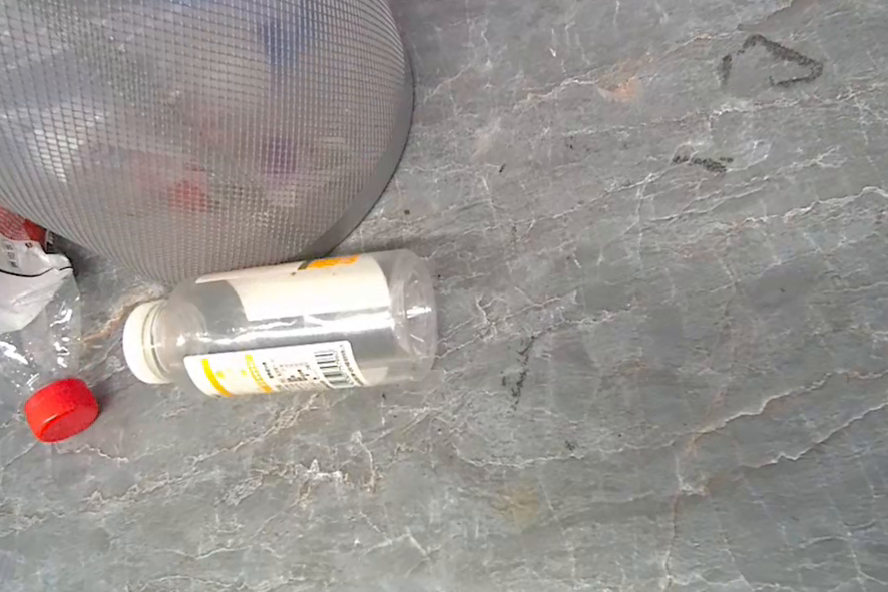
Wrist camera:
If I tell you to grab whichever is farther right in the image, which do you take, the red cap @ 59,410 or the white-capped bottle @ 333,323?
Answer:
the white-capped bottle
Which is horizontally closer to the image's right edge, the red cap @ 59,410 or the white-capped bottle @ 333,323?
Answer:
the white-capped bottle
